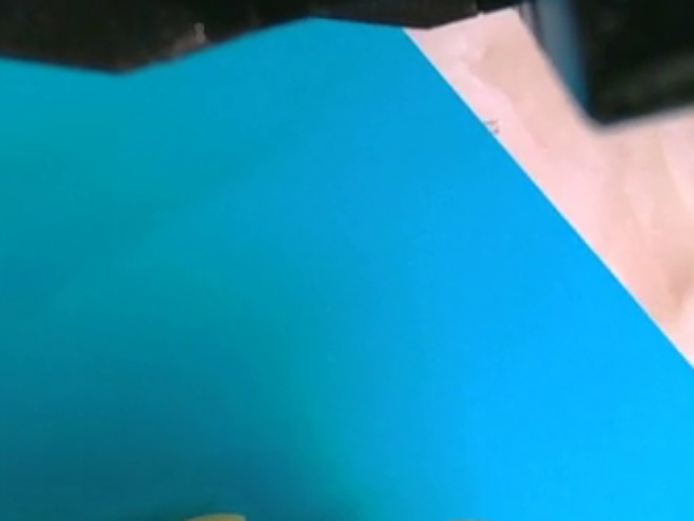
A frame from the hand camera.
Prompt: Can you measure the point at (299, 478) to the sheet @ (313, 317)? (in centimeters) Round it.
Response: Approximately 2 cm.

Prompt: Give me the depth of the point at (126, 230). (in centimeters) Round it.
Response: Roughly 10 cm from the viewpoint.

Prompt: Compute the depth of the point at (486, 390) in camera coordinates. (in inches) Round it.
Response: Approximately 5 in.

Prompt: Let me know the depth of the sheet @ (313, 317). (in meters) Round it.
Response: The camera is 0.11 m from the sheet @ (313, 317).

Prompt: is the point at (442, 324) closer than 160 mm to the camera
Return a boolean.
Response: True

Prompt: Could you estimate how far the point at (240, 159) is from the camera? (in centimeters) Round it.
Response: The depth is 11 cm.

